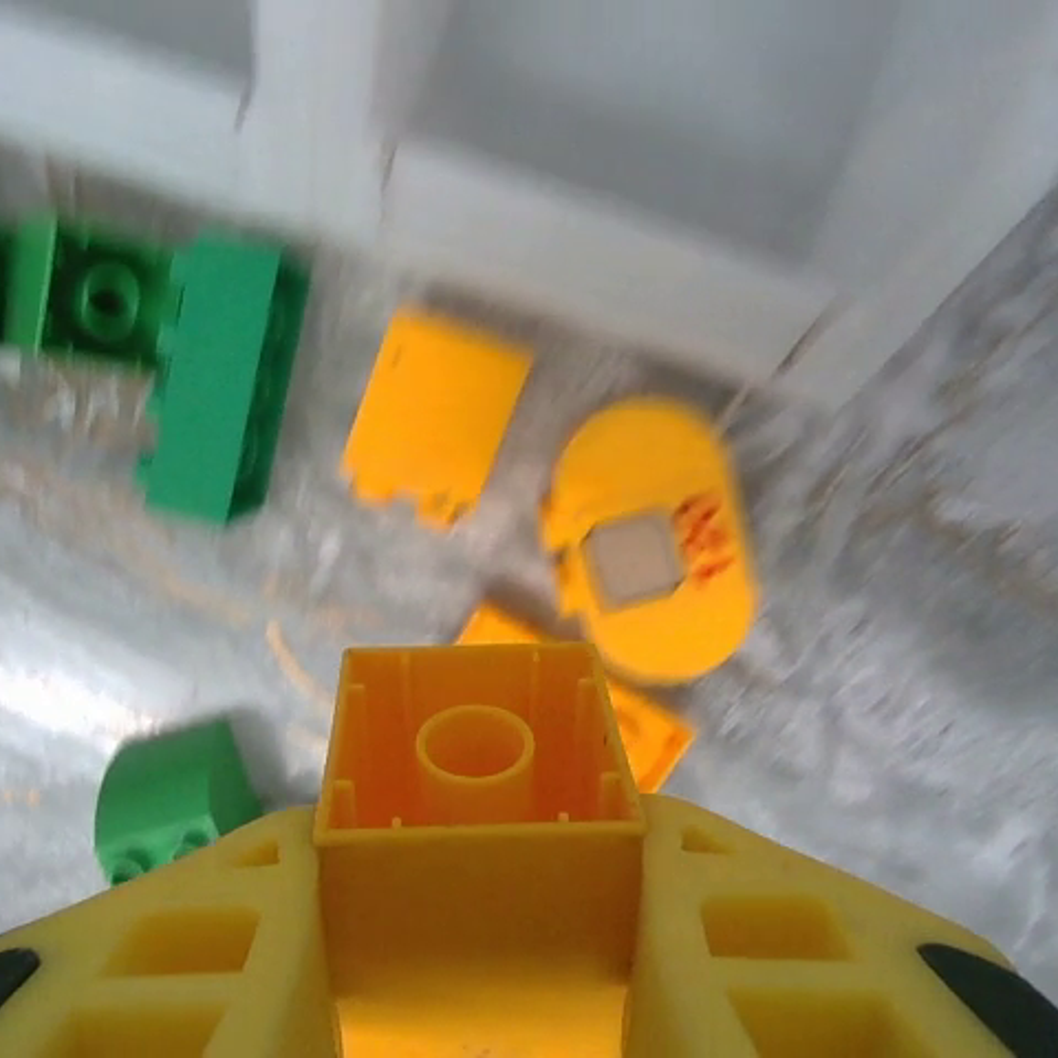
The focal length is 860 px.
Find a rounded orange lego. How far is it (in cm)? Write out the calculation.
Position in the image: (642, 512)
Endpoints: (611, 405), (684, 680)
Size in the image = √((684 - 611)² + (680 - 405)²) = 285 px
Real size ≈ 6.4 cm
Distance from the camera = focal length · real size / size in the image = 860 · 6.4 / 285 = 19.3 cm
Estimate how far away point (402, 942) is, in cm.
8.5
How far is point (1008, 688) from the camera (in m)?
0.223
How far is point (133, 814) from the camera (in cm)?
21.4
